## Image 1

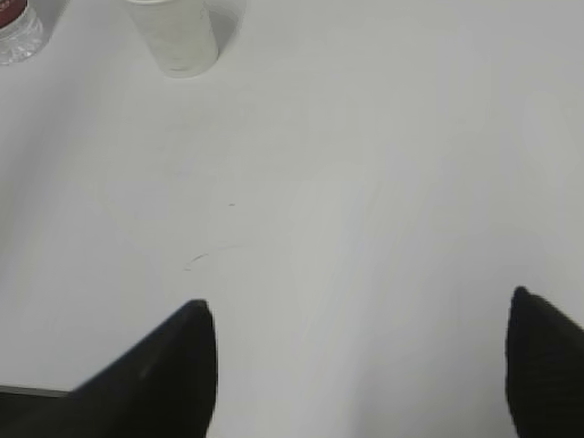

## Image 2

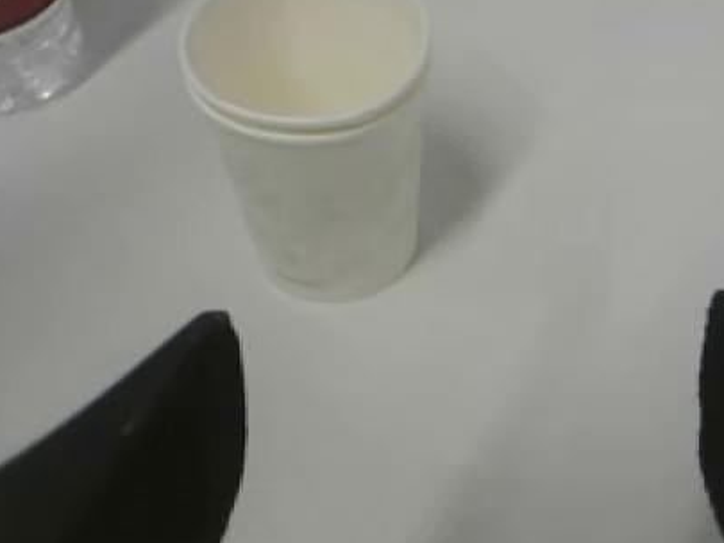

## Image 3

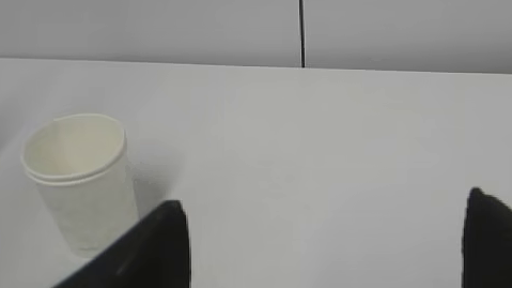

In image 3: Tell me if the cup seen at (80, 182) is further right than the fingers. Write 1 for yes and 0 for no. 0
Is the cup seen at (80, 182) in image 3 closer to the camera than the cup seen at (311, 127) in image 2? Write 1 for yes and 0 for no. 0
